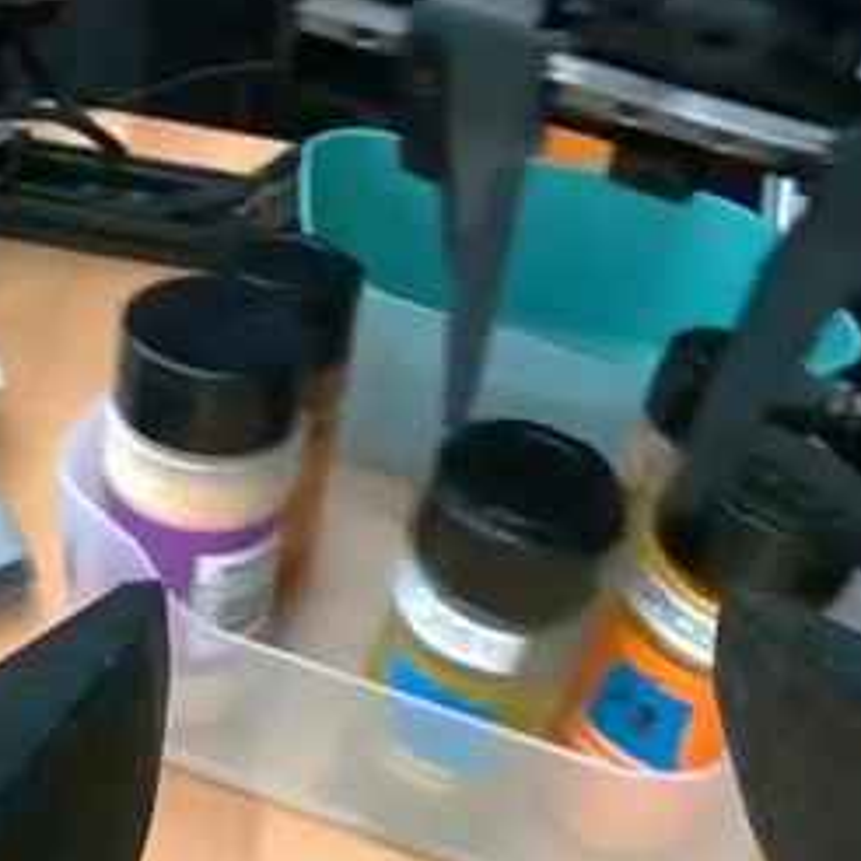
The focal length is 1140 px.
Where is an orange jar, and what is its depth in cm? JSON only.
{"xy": [785, 533], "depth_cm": 23.3}
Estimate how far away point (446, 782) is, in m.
0.263
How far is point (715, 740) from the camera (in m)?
0.258
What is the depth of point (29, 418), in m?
0.405
